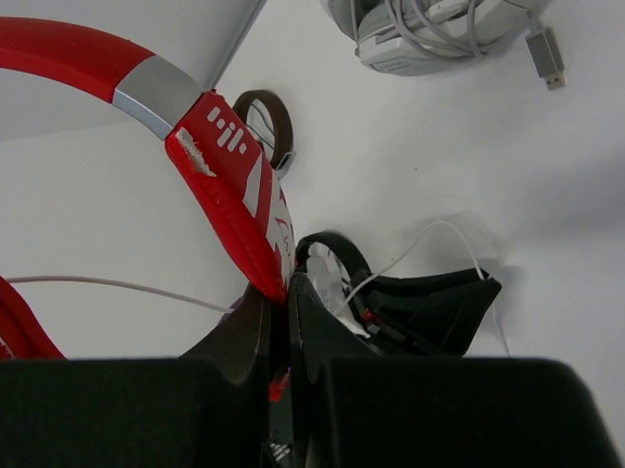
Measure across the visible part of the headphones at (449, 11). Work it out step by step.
True size ≈ 17.4 cm
Endpoints: (326, 11), (535, 11)
Size in pixels = 535 − 326 = 209 px
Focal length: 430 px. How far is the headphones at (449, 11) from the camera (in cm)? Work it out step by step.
Distance = focal length × true size ÷ size in pixels = 430 × 17.4 ÷ 209 = 35.8 cm
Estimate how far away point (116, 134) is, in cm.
105.8
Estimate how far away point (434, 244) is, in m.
0.49
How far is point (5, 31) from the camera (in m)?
0.09
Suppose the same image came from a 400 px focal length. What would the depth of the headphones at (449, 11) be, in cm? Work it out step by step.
Distance = focal length × true size ÷ size in pixels = 400 × 17.4 ÷ 209 = 33.3 cm
